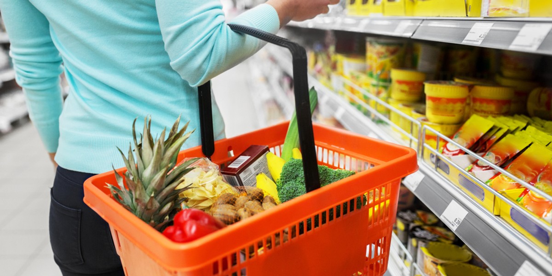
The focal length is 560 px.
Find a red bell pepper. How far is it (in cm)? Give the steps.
Location: (192, 226)
Edges: (163, 232), (221, 221)
Span in the image = sqrt((221 - 163)^2 + (232 - 221)^2) = 59 px
Physical span ≈ 8.1 cm
Distance = focal length * physical span / span in the image = 560 * 8.1 / 59 = 76.9 cm
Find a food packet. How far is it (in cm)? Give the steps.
Location: (500, 152)
Edges: (468, 171), (526, 138)
Span in the image = sqrt((526 - 468)^2 + (171 - 138)^2) = 67 px
Physical span ≈ 12.5 cm
Distance = focal length * physical span / span in the image = 560 * 12.5 / 67 = 104.5 cm
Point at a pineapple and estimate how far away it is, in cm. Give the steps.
Location: (152, 175)
Edges: (144, 221), (179, 117)
Span in the image = sqrt((179 - 144)^2 + (221 - 117)^2) = 110 px
Physical span ≈ 16.4 cm
Distance = focal length * physical span / span in the image = 560 * 16.4 / 110 = 83.5 cm
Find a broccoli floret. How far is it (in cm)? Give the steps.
Location: (297, 179)
Edges: (276, 184), (353, 171)
Span in the image = sqrt((353 - 276)^2 + (184 - 171)^2) = 78 px
Physical span ≈ 12.7 cm
Distance = focal length * physical span / span in the image = 560 * 12.7 / 78 = 91.2 cm
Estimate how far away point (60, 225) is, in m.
1.07
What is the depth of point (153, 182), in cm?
82.3
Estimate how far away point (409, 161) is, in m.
0.92
